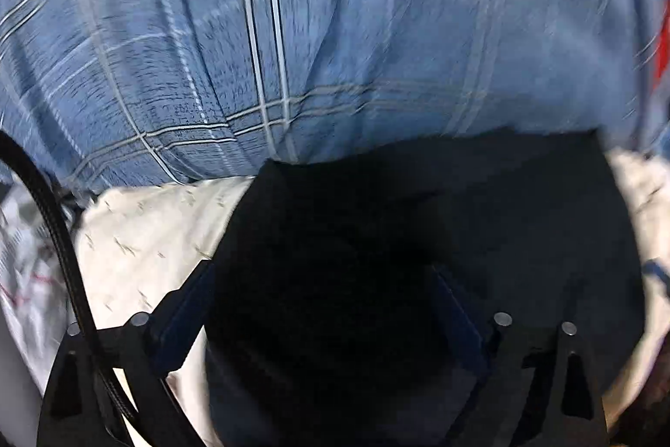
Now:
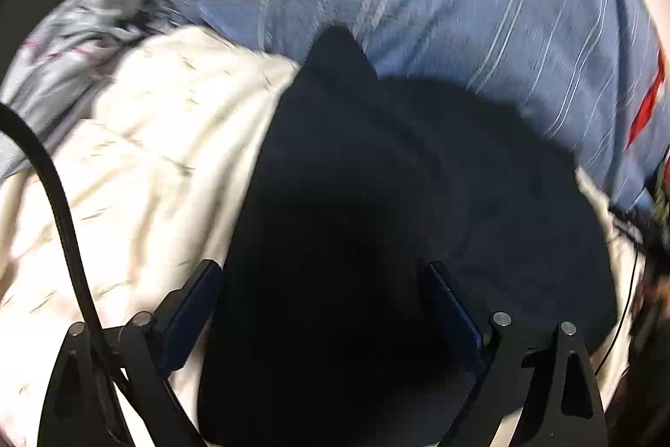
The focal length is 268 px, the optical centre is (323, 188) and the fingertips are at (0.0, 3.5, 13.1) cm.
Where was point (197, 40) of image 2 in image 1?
[121, 199]
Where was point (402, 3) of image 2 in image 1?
[310, 74]
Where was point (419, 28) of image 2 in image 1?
[351, 101]
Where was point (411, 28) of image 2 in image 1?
[339, 105]
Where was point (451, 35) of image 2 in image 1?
[406, 84]
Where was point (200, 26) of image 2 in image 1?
[114, 188]
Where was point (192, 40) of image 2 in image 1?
[117, 201]
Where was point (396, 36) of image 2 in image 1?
[323, 123]
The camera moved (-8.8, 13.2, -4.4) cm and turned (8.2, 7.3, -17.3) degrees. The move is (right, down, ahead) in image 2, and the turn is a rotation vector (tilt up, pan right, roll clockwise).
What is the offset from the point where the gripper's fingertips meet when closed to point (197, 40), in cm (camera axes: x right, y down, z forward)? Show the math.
Match in image 1: (121, 199)
Lens distortion: too large to triangulate
Depth by eye: about 20.6 cm
Right of the camera: about -12.0 cm
Down from the camera: about -14.1 cm
From the fingertips = (right, down, depth) - fingertips = (-12.0, -14.1, 20.6) - (0.0, 3.5, 13.1) = (-12.0, -17.6, 7.5) cm
Is that point where the fingertips would close? no
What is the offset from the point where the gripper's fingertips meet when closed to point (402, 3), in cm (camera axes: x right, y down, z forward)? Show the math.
Match in image 1: (310, 74)
Lens distortion: too large to triangulate
Depth by eye: about 20.8 cm
Right of the camera: about 7.7 cm
Down from the camera: about -18.1 cm
From the fingertips = (right, down, depth) - fingertips = (7.7, -18.1, 20.8) - (0.0, 3.5, 13.1) = (7.7, -21.6, 7.7) cm
Is that point where the fingertips would close? no
